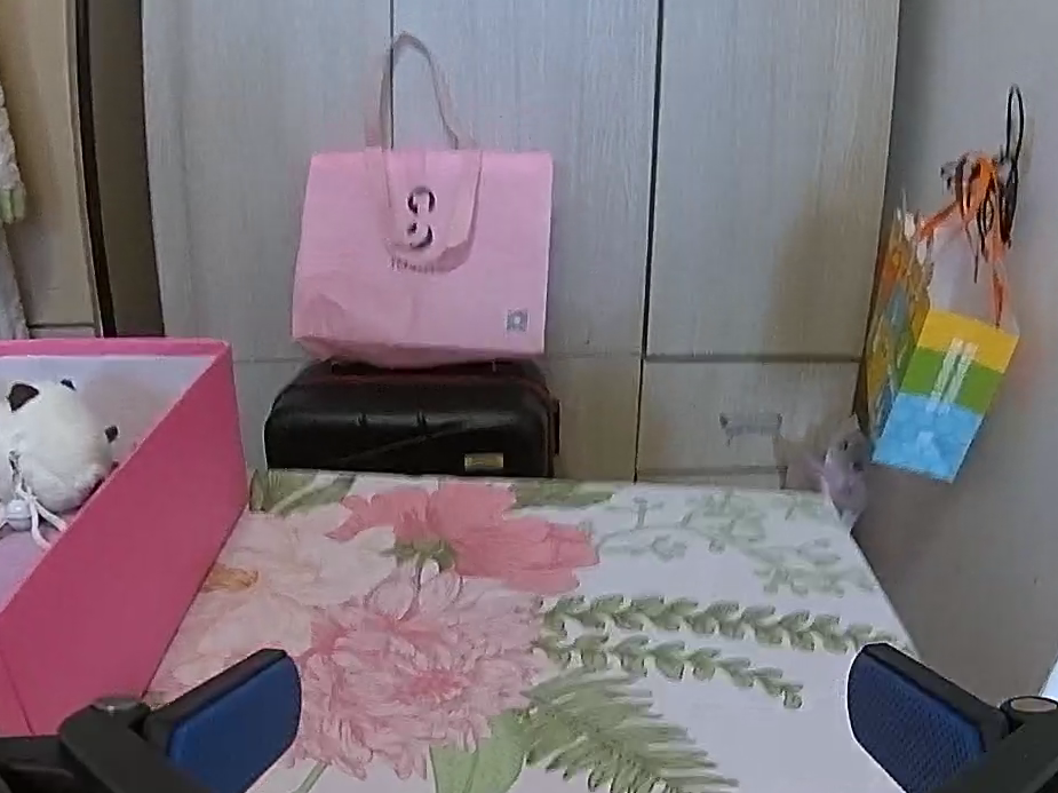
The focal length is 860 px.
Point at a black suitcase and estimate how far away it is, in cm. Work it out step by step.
Location: (344, 419)
Endpoints: (267, 419), (558, 419)
Size in pixels = 558 − 267 = 291 px
Actual size ≈ 36.0 cm
Distance from the camera = focal length × actual size / size in pixels = 860 × 36.0 / 291 = 106.4 cm
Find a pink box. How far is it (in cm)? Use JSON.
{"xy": [97, 610], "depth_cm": 31.9}
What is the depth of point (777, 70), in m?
1.055
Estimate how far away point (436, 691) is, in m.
0.388
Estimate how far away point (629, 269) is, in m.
1.168
